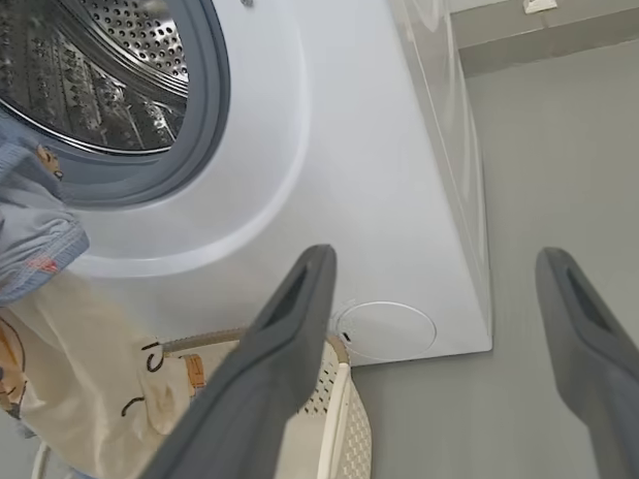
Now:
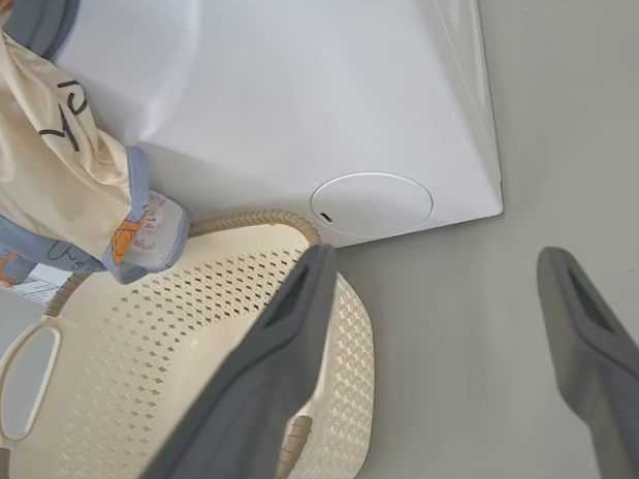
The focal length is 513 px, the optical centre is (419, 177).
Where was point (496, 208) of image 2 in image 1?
[487, 343]
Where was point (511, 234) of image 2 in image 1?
[498, 366]
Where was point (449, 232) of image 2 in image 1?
[446, 363]
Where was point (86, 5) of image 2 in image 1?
[216, 155]
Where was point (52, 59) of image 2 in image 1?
[176, 186]
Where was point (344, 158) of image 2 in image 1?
[370, 285]
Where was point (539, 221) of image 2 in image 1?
[522, 359]
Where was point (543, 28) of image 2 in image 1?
[535, 202]
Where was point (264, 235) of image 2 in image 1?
hidden
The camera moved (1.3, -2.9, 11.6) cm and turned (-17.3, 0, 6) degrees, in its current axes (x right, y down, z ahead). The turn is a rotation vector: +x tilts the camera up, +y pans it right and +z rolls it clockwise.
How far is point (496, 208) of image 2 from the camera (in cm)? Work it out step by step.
Match in image 1: (487, 343)
Lens distortion: small
With the camera's turn undone = (487, 343) rotated by (17.3, 0, -6) degrees = (492, 175)
Shift in y = 175 - 208 = -33 px
Pixels from centre = 175 - 177 = -2 px
Depth = (focal length * move down - pixels from centre * move ahead) / shift = (513 * (-2.9) - (-2) * 11.6) / (-33) = (-1487.7 - (-23.2)) / (-33) = -1464.5 / (-33) = 44.4 cm
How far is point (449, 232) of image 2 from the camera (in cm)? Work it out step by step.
Match in image 1: (446, 363)
Lens distortion: small
With the camera's turn undone = (446, 363) rotated by (17.3, 0, -6) degrees = (455, 197)
Shift in y = 197 - 232 = -35 px
Pixels from centre = 197 - 177 = 20 px
Depth = (focal length * move down - pixels from centre * move ahead) / shift = (513 * (-2.9) - 20 * 11.6) / (-35) = (-1487.7 - 232) / (-35) = -1719.7 / (-35) = 49.1 cm
